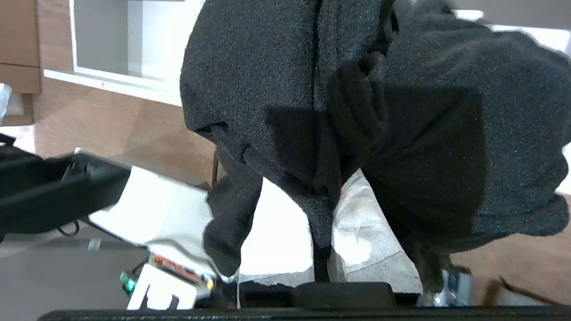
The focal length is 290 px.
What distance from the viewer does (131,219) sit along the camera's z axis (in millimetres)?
329

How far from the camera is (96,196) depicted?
0.298 m
